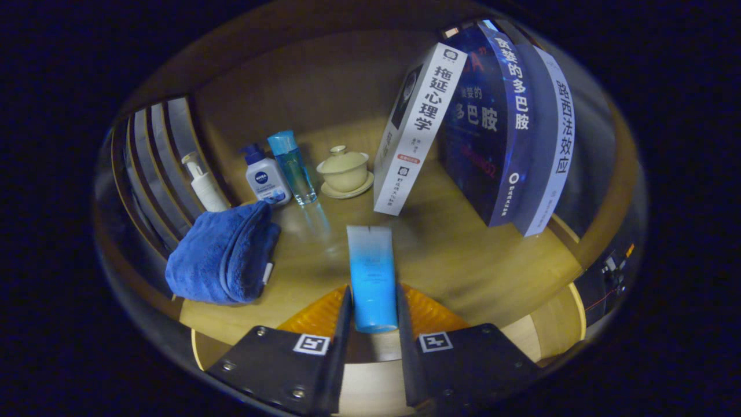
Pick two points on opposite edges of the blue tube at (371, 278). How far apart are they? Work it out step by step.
Real size ≈ 3.4 cm
Opposite edges: (350, 280), (393, 277)
Size in pixels = √((393 − 350)² + (280 − 277)²) = 43 px
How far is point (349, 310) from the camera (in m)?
0.116
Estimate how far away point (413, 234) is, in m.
0.210
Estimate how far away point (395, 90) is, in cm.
26.3
